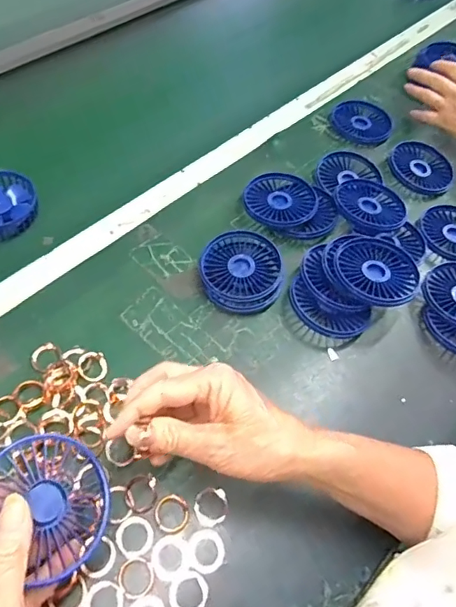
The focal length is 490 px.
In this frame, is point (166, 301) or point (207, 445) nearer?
point (207, 445)

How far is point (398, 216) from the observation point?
0.577 metres

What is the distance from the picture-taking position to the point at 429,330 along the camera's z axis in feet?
1.716

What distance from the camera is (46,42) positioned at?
73.9 cm

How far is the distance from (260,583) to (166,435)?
0.520 ft

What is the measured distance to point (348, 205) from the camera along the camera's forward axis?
1.888 feet

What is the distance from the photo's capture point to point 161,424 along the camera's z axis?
346mm

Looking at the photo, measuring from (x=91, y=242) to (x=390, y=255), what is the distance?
0.333 metres

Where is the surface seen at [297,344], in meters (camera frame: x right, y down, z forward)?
(0.071, 0.041, 0.513)

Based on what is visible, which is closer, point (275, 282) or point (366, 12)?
point (275, 282)

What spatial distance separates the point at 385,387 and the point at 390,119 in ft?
1.320

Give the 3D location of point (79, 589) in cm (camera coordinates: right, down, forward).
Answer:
(-11.2, 21.2, 38.7)

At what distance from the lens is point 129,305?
1.680 feet

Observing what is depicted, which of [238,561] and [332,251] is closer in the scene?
[238,561]

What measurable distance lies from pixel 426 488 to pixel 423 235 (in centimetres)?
31.9

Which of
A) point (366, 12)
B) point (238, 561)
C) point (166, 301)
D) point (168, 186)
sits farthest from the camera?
point (366, 12)

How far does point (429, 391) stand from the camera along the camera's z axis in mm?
505

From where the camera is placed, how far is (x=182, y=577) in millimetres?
397

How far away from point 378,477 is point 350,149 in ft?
1.487

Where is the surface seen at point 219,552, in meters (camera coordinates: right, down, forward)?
(-0.007, 0.196, 0.411)

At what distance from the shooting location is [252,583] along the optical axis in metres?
0.407

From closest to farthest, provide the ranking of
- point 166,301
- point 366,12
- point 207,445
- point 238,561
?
point 207,445
point 238,561
point 166,301
point 366,12

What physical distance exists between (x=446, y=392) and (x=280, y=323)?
175mm
